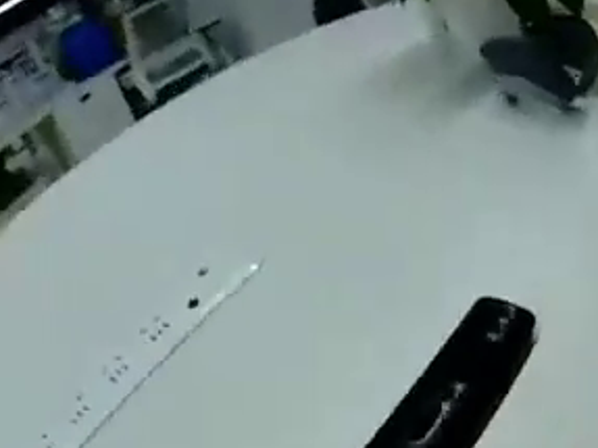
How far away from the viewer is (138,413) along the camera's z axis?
256mm

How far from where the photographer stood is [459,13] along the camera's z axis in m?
0.488

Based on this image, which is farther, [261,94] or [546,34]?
[261,94]

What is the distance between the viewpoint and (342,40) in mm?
856

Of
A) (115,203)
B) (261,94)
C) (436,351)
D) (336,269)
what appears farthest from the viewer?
(261,94)

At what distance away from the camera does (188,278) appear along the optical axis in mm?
352

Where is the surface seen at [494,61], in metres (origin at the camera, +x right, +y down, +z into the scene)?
(0.190, -0.175, 0.401)

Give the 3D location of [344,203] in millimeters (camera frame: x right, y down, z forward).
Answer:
(38, -17, 366)

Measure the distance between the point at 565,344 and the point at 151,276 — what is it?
1.064 feet

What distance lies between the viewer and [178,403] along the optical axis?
9.97 inches

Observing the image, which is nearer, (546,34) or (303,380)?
(303,380)

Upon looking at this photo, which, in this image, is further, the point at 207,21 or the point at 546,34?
the point at 207,21

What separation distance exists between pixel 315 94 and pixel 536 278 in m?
0.443

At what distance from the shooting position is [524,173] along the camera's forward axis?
33.3 centimetres

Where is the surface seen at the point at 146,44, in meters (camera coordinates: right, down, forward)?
(-0.829, -0.984, 2.145)

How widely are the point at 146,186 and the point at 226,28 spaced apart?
2300 millimetres

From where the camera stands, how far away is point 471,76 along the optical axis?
0.536 meters

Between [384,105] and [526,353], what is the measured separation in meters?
0.374

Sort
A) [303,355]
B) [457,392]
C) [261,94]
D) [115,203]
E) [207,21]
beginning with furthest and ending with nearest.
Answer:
[207,21] → [261,94] → [115,203] → [303,355] → [457,392]

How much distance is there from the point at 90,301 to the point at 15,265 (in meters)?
0.242

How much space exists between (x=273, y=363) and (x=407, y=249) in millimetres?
121

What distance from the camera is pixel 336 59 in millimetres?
742

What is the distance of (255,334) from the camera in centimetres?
27.9
